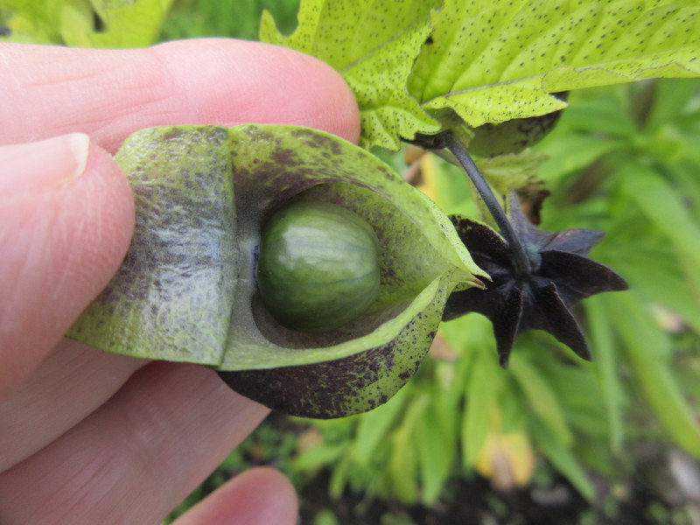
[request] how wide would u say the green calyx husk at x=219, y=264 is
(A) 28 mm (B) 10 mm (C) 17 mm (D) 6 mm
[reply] (A) 28 mm
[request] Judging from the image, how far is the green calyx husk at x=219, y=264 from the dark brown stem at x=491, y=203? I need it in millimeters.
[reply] 30 mm
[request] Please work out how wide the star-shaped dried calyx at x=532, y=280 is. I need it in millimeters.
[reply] 16 mm
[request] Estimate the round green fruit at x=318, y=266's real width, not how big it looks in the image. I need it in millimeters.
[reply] 13 mm
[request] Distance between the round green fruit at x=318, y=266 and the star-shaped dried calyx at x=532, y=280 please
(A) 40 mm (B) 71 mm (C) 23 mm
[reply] (C) 23 mm
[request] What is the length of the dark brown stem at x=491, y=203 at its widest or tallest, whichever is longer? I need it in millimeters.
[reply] 17 mm
